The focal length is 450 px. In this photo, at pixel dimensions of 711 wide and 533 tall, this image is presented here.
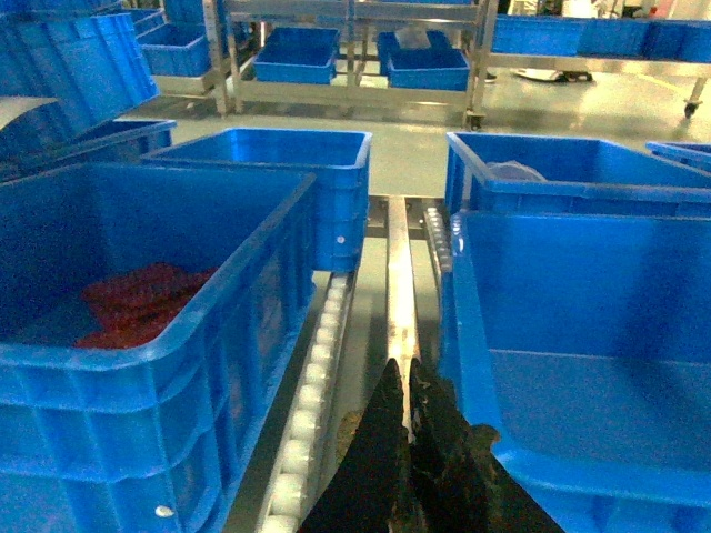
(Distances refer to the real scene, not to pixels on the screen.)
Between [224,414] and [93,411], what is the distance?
0.345 ft

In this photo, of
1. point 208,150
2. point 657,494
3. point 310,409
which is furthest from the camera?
point 208,150

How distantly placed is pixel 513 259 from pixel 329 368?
22.7 centimetres

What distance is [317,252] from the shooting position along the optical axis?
0.66 m

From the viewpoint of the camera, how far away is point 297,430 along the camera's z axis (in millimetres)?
398

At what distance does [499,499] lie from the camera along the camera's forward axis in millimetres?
65

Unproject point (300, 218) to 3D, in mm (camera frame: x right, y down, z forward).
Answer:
(-73, -66, 506)

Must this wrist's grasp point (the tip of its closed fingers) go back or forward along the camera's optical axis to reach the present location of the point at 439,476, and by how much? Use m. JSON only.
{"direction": "back", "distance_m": 0.028}

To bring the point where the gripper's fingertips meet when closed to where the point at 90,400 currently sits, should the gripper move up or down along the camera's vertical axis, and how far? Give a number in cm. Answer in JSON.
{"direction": "down", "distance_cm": 3.4}

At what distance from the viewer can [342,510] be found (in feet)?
0.21

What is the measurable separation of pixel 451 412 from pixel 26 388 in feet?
0.67

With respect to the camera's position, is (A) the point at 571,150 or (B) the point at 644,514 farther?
(A) the point at 571,150

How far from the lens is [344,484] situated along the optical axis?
0.07 m

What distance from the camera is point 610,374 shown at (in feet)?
1.57

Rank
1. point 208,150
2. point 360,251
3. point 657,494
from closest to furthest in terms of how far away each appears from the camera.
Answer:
point 657,494
point 360,251
point 208,150

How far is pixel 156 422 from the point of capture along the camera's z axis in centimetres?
21.8

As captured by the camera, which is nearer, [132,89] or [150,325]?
[150,325]

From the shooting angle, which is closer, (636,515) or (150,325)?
(636,515)

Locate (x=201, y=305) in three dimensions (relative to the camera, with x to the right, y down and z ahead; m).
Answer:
(-0.090, 0.016, 0.246)

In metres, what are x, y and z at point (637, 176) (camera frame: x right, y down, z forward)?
(0.501, -0.186, 0.829)

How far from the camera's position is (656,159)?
78.1 cm

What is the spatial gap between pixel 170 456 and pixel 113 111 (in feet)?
2.59

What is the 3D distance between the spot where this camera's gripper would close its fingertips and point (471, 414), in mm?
101

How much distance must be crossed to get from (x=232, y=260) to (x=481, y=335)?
0.17 meters

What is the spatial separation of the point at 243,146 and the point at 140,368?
880mm

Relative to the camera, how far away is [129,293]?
52.9 cm

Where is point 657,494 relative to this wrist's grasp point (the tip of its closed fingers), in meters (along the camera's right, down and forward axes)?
(0.087, 0.050, 0.048)
